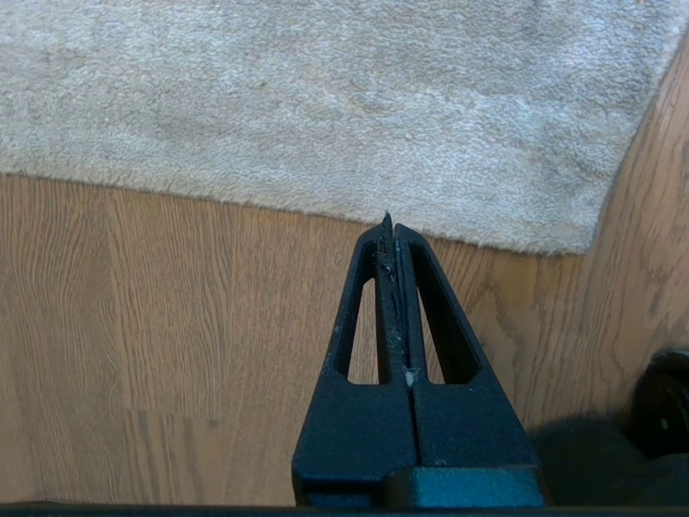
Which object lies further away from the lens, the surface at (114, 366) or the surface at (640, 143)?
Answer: The surface at (114, 366)
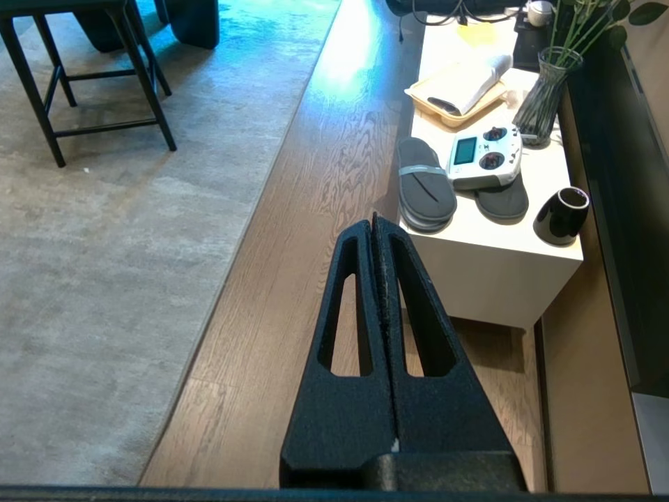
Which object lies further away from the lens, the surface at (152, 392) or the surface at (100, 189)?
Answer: The surface at (100, 189)
